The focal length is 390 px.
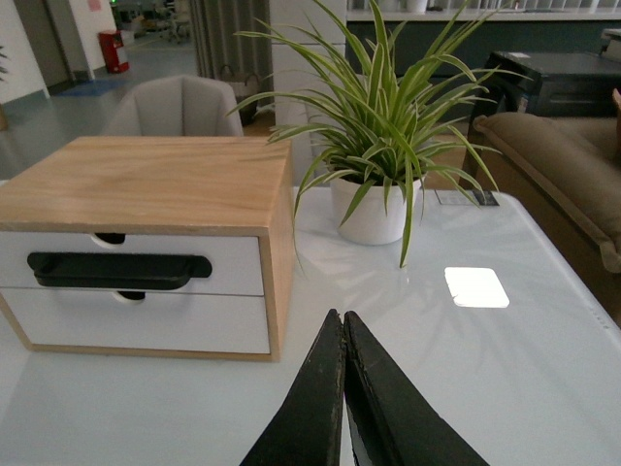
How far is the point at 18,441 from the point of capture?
0.423 metres

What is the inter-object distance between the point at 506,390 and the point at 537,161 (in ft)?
3.651

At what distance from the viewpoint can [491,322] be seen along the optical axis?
1.871 feet

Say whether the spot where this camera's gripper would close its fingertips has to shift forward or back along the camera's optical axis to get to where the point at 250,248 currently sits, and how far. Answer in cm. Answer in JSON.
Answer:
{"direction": "forward", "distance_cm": 30.3}

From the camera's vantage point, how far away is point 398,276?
2.168 ft

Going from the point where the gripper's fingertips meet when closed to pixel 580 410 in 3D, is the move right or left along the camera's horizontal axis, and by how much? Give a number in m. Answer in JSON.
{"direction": "right", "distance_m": 0.311}

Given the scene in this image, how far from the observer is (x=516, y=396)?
467 mm

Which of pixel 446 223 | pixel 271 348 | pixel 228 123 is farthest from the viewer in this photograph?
pixel 228 123

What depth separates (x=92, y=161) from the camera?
54.5 cm

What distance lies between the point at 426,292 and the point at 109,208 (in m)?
0.472

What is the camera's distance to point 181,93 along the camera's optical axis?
1.230 metres

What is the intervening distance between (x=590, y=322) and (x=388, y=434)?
65.7cm

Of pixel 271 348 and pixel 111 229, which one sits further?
pixel 271 348

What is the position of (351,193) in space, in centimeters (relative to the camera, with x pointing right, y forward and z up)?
(6.9, 65.0, 7.4)

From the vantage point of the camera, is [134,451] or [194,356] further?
[194,356]

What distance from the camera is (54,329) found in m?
0.489

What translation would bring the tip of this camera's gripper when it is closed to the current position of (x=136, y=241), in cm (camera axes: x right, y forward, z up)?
(-19.3, 30.8, 1.9)

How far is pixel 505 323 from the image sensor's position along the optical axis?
0.569m

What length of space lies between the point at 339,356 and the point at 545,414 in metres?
0.490

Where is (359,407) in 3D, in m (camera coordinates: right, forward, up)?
(0.010, 0.079, -0.035)

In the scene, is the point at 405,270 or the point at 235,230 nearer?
the point at 235,230

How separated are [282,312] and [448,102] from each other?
45.4cm

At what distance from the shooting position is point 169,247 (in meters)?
0.410

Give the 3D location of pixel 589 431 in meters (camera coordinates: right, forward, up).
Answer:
(0.313, 0.430, -0.218)

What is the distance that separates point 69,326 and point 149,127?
0.907m

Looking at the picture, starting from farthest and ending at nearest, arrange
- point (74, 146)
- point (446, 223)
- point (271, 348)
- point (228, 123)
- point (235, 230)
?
point (228, 123), point (446, 223), point (74, 146), point (271, 348), point (235, 230)

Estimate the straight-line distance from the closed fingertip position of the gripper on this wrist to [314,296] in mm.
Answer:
524
